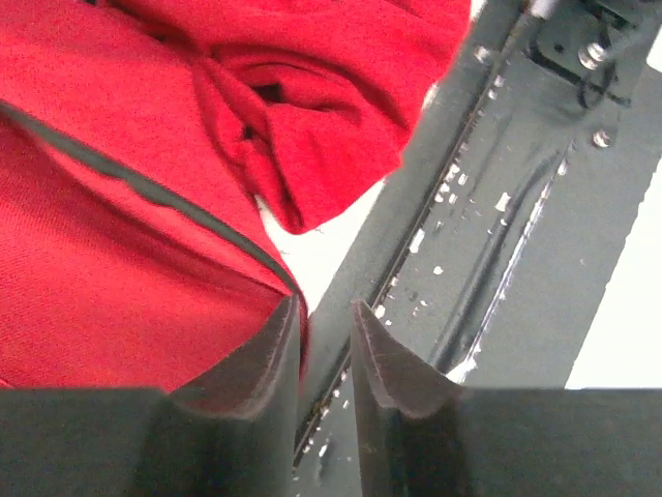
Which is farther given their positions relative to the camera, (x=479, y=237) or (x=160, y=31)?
(x=479, y=237)

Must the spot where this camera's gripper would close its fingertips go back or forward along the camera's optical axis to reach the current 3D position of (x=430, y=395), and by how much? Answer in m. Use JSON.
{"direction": "back", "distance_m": 0.073}

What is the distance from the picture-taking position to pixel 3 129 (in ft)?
0.713

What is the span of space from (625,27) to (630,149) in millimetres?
79

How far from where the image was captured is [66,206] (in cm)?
21.3

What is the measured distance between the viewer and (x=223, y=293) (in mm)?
233

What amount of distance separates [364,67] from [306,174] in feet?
0.194

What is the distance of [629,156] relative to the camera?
0.277 metres

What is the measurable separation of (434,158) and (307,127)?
0.333 ft

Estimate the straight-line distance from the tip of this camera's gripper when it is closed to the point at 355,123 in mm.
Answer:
102

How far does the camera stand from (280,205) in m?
0.226

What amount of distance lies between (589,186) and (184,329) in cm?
25.2

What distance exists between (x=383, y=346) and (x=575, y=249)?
209 mm

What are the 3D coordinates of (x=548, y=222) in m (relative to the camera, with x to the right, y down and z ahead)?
(0.132, -0.016, 0.268)

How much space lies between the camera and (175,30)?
21.6 centimetres

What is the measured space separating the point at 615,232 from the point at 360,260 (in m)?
0.158

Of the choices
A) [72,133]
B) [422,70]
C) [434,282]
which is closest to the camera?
[72,133]

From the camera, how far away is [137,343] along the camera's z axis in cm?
21.9

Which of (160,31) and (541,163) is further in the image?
(541,163)

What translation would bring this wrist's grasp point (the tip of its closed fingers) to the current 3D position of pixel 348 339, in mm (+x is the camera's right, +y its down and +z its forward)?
(11, 32, 108)

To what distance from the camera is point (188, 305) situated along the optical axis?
22.7cm

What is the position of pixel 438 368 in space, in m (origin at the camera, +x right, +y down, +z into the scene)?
(0.021, 0.024, 0.089)

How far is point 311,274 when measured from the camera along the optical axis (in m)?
0.260

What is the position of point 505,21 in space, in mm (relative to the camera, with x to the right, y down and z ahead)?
(116, -151, 294)

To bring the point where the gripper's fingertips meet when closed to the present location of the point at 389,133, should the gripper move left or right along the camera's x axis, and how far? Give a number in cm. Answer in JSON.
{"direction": "right", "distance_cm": 3.0}

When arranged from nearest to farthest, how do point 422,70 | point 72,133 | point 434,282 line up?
point 72,133, point 422,70, point 434,282
